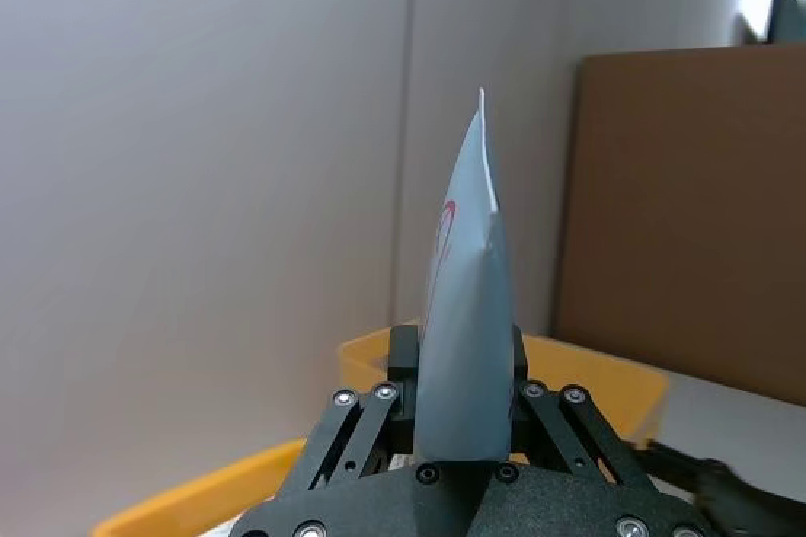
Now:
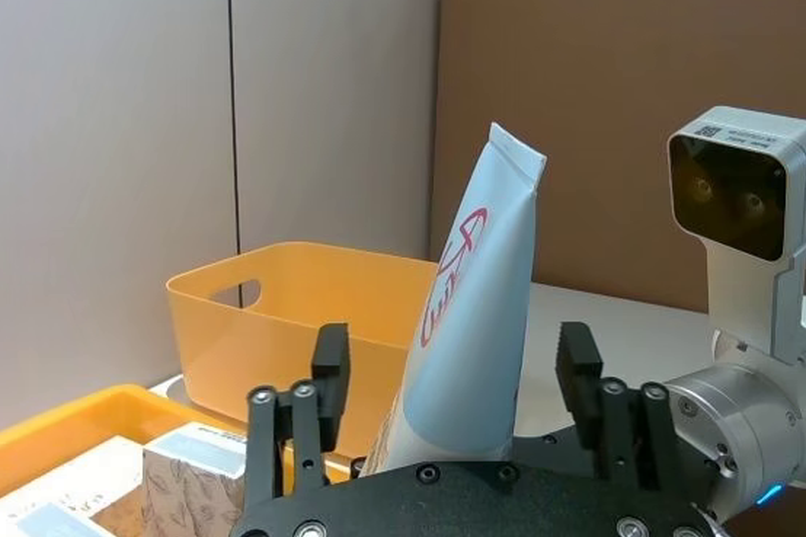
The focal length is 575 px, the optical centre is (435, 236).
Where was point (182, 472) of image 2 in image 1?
hidden
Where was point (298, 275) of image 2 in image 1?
hidden
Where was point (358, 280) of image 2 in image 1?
hidden
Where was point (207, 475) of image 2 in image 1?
hidden
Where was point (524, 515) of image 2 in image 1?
on the gripper
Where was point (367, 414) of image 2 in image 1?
hidden
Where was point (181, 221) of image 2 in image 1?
[348, 294]
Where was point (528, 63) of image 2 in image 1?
[664, 154]
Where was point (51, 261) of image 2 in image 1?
[252, 324]
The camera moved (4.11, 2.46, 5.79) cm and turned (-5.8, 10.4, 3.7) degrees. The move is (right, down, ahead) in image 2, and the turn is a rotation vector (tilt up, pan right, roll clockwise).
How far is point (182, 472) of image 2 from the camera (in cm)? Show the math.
Same point in image 1: hidden, so can't triangulate
Estimated depth ≈ 28.5 cm
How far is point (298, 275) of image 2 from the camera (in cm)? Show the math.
Same point in image 1: hidden, so can't triangulate
Estimated depth ≈ 66.2 cm
